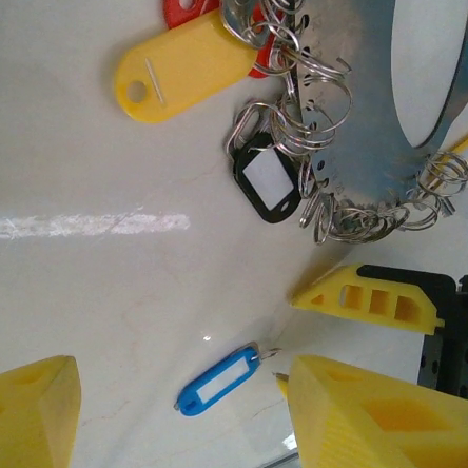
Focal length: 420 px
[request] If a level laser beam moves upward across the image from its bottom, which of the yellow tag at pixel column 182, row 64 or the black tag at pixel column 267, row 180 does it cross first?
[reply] the black tag
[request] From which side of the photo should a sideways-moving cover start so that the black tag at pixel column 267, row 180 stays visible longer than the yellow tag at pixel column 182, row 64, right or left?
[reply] left
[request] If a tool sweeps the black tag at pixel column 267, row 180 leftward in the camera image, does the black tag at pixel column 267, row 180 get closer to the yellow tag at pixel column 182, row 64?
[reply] yes
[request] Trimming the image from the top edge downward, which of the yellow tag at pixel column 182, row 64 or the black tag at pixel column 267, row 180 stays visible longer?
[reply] the black tag
